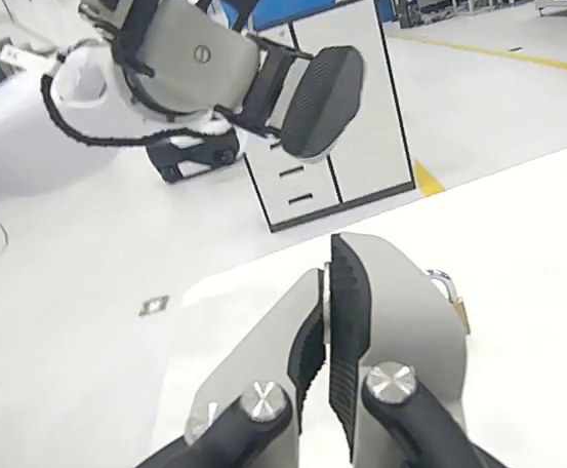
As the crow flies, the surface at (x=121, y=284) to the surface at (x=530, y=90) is 265 cm.
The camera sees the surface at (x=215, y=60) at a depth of 26 cm.
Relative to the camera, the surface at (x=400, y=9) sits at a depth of 542 cm.
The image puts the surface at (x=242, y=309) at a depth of 53 cm.
